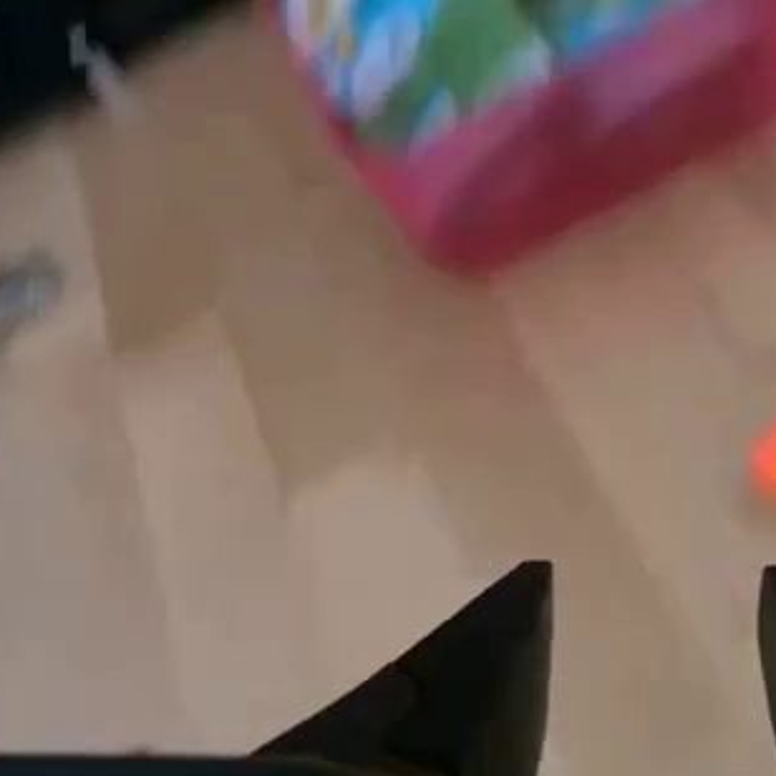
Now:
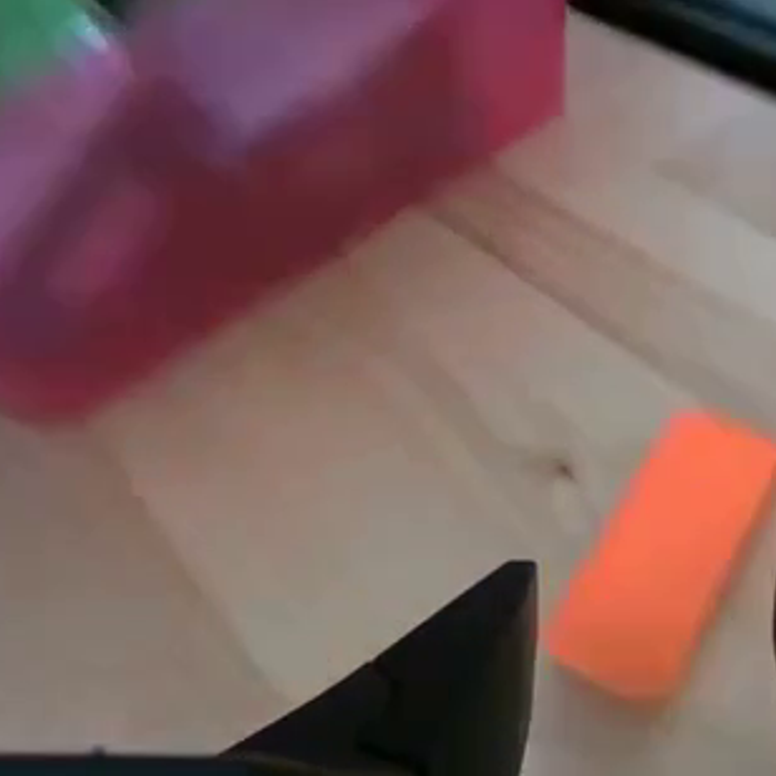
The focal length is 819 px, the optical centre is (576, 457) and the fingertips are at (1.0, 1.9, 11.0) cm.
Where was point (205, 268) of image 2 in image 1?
[568, 193]
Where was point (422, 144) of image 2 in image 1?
[718, 117]
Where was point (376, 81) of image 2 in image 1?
[701, 81]
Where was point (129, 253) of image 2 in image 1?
[529, 184]
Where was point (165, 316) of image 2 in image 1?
[540, 222]
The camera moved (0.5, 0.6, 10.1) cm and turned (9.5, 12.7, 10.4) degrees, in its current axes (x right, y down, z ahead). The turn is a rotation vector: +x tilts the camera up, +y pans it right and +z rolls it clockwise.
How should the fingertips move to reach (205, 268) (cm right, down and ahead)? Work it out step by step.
Match in image 1: (568, 193)
Lens distortion: small
With the camera's turn undone = (568, 193) rotated by (-9.5, -12.7, -10.4) degrees = (352, 352)
Parallax in x = 352 - 205 = 147 px
Pixels from centre = 352 - 576 = -224 px
Depth = (focal length * move right - pixels from centre * move ahead) / parallax = (819 * 0.5 - (-224) * 10.1) / 147 = (409.5 - (-2262.4)) / 147 = 2671.9 / 147 = 18.2 cm
Right of the camera = (x - centre x) * depth / focal length = (205 - 576) * 18.2 / 819 = -8.2 cm
Down from the camera = (y - centre y) * depth / focal length = (268 - 457) * 18.2 / 819 = -4.2 cm
Offset = (right, down, depth) - fingertips = (-8.2, -4.2, 18.2) - (1.0, 1.9, 11.0) = (-9.2, -6.1, 7.2) cm
Between the fingers? no
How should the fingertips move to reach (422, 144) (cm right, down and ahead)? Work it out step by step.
Match in image 1: (718, 117)
Lens distortion: small
With the camera's turn undone = (718, 117) rotated by (-9.5, -12.7, -10.4) degrees = (485, 266)
Parallax in y = 266 - 144 = 122 px
Pixels from centre = 266 - 457 = -191 px
Depth = (focal length * move down - pixels from centre * move ahead) / parallax = (819 * 0.6 - (-191) * 10.1) / 122 = (491.4 - (-1929.1)) / 122 = 2420.5 / 122 = 19.8 cm
Right of the camera = (x - centre x) * depth / focal length = (422 - 576) * 19.8 / 819 = -3.7 cm
Down from the camera = (y - centre y) * depth / focal length = (144 - 457) * 19.8 / 819 = -7.6 cm
Offset = (right, down, depth) - fingertips = (-3.7, -7.6, 19.8) - (1.0, 1.9, 11.0) = (-4.7, -9.5, 8.8) cm
Between the fingers? no
